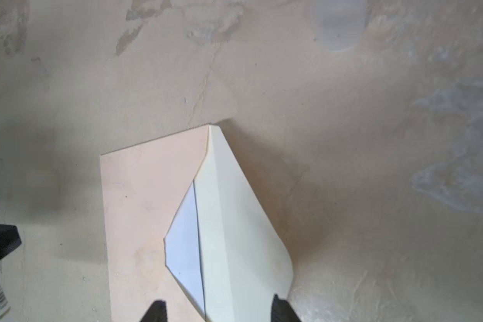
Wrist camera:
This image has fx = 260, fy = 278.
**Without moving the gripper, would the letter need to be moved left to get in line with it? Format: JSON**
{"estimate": false}

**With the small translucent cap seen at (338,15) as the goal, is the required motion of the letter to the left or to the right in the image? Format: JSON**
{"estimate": "right"}

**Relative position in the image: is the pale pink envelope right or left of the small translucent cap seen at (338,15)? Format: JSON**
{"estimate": "left"}

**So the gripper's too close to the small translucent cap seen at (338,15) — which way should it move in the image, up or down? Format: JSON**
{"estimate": "down"}

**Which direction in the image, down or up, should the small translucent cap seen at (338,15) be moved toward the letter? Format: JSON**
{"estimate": "down"}

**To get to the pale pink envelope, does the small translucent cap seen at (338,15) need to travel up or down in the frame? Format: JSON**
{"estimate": "down"}

